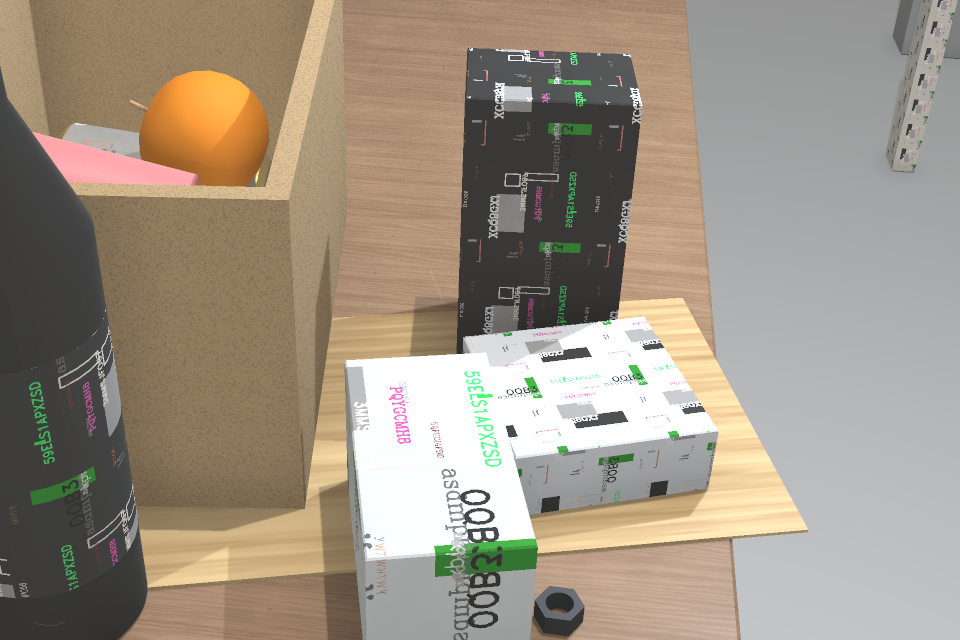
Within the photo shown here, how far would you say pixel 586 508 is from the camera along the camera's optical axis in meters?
0.626

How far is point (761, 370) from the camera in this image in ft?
6.822

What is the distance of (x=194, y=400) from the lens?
0.580 metres

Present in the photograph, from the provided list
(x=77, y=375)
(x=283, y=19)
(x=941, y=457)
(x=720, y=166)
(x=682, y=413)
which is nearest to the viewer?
(x=77, y=375)

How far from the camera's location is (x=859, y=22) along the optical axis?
347.5cm

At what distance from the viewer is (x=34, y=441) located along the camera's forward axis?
0.469 meters

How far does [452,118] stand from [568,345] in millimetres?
379

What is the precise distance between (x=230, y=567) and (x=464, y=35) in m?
0.692

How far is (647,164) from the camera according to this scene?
950 millimetres

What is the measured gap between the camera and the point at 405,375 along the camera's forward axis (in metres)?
0.587

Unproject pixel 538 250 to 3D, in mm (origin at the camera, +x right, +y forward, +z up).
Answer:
(32, 683, 37)

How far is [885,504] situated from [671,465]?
1.299 metres

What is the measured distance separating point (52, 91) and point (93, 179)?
21.7 cm

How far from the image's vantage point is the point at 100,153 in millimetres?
632

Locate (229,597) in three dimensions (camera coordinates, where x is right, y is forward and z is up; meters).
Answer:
(-0.113, 0.570, -0.125)

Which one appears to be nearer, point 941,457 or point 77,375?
point 77,375

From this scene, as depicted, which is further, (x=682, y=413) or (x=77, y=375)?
(x=682, y=413)
